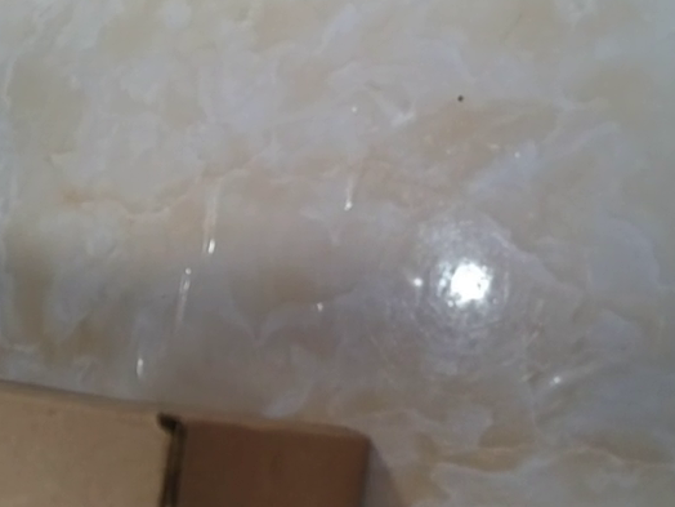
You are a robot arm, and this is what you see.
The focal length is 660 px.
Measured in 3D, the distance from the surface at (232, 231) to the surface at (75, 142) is nine centimetres.
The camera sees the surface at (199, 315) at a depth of twenty-one centimetres.
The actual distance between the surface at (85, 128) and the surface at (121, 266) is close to seven centimetres.
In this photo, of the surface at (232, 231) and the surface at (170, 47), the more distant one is the surface at (170, 47).
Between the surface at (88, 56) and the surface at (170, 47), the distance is four centimetres.
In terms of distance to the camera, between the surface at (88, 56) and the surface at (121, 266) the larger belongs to the surface at (88, 56).
